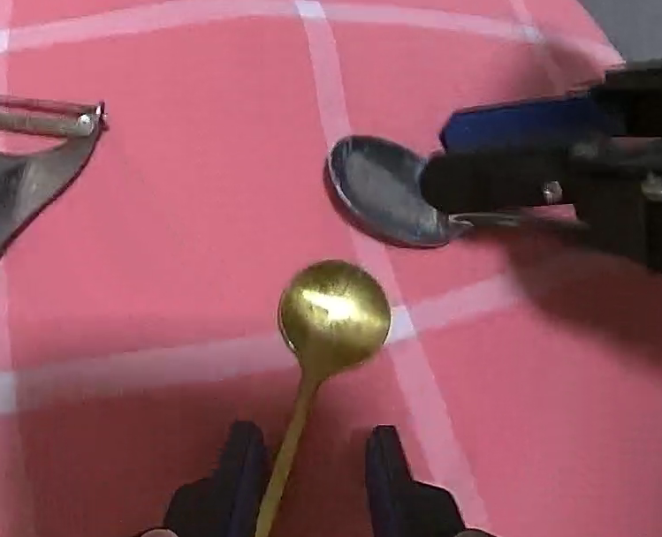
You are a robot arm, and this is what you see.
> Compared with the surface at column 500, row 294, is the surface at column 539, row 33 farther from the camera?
Yes.
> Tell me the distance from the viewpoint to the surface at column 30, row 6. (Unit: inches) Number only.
5
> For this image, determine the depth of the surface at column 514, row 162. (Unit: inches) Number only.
5
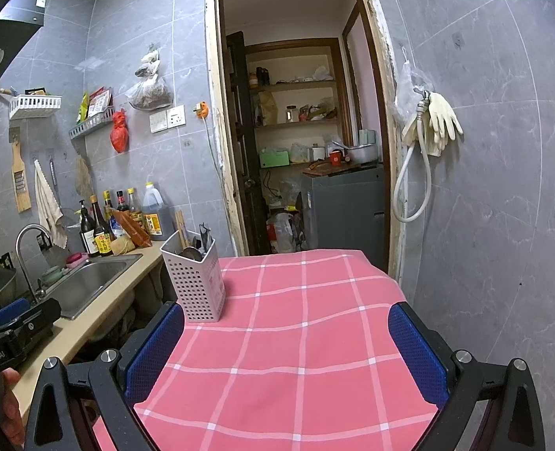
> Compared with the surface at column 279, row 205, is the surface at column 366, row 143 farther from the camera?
No.
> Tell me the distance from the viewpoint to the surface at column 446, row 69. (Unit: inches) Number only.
21
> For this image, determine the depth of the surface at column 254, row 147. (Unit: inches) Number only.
71
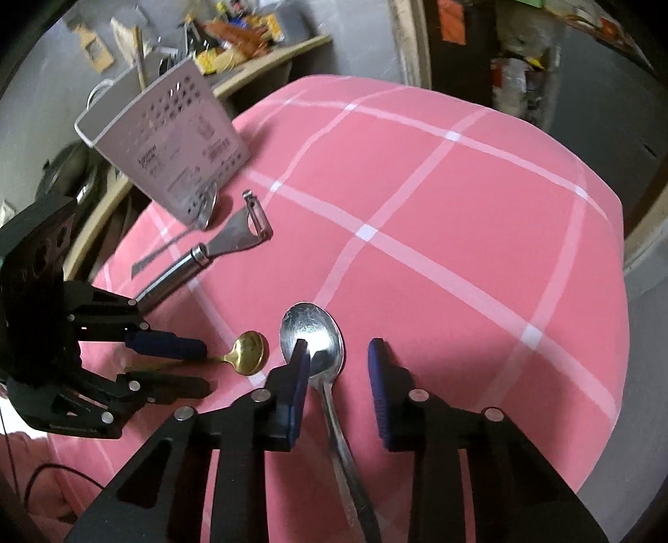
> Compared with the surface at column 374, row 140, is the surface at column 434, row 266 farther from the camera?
No.
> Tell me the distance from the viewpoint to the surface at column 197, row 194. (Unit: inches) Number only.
8
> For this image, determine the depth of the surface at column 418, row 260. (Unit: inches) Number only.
5
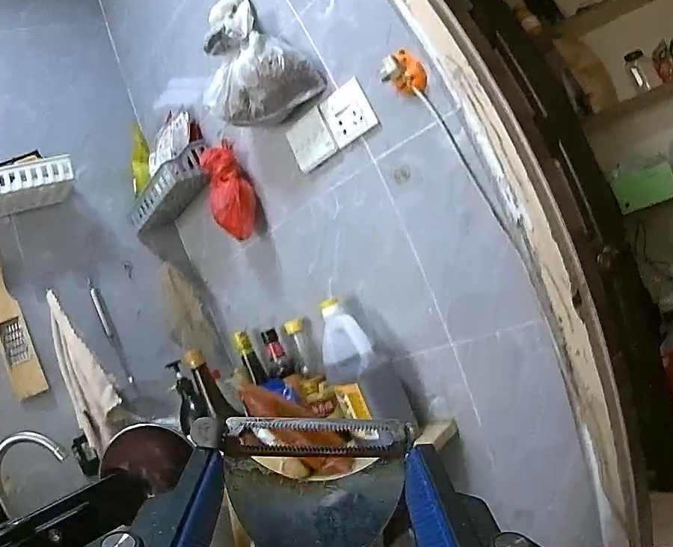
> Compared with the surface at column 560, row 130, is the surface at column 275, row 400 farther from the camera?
No.
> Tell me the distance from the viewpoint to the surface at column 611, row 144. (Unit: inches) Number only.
60
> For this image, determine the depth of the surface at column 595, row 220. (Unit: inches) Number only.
46
